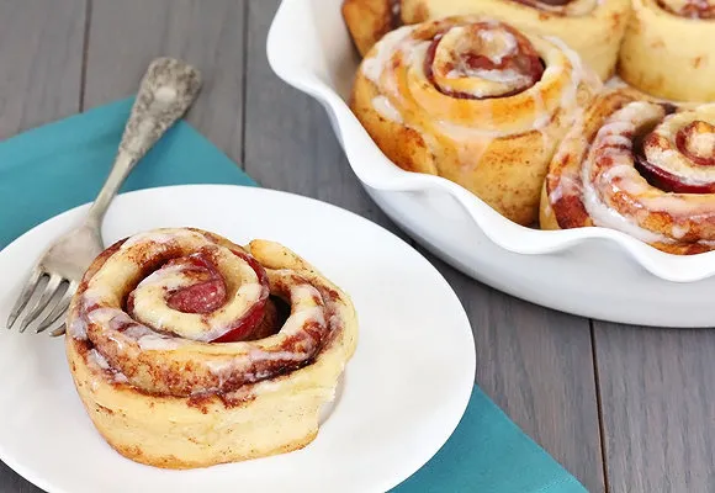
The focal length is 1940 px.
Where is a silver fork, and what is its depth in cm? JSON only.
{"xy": [86, 239], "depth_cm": 69.0}
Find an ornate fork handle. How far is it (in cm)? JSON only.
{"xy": [148, 122], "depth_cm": 77.6}
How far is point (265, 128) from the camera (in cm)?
81.0
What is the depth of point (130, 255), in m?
0.643
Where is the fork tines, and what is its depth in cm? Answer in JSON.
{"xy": [42, 303], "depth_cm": 66.5}
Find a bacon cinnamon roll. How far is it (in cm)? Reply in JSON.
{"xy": [206, 346], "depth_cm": 60.8}
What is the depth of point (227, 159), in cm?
77.7
